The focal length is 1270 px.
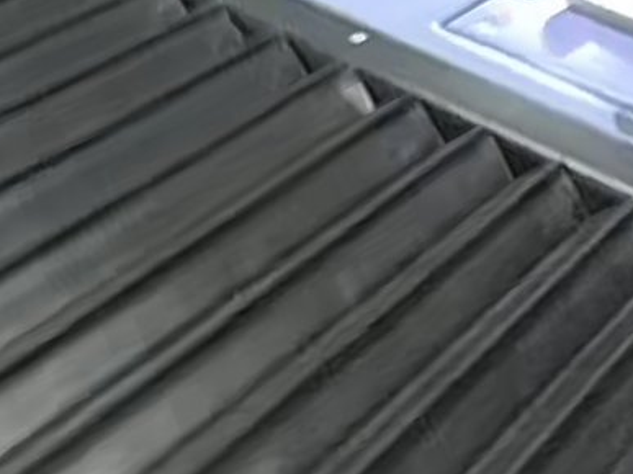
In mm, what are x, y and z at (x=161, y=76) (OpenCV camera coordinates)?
(-81, -84, 652)

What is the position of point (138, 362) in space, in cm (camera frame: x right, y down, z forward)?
(-6.9, 4.8, 49.9)

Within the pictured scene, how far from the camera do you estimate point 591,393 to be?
1.683ft

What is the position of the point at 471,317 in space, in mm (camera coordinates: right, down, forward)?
(63, 33, 522)

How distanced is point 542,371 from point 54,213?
220mm

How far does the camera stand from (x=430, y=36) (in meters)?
0.685

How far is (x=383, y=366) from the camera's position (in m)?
0.496

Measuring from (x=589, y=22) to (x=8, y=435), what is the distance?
0.398 m

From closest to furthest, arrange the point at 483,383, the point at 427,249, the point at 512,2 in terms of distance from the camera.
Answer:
the point at 483,383
the point at 427,249
the point at 512,2

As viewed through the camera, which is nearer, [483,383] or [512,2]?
[483,383]

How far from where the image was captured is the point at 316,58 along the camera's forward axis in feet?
2.212

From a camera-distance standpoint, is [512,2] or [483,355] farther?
[512,2]

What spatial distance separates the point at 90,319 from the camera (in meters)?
0.513

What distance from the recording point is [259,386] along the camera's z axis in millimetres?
491

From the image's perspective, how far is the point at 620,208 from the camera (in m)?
0.587

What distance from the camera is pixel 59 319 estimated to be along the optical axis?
51.2cm

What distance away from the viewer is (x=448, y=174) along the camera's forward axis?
1.967 ft

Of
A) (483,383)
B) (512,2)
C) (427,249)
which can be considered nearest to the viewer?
(483,383)

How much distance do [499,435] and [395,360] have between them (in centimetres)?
4.9

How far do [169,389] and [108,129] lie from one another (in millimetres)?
172

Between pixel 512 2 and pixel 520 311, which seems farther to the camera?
pixel 512 2

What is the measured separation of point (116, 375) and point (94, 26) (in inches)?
9.94
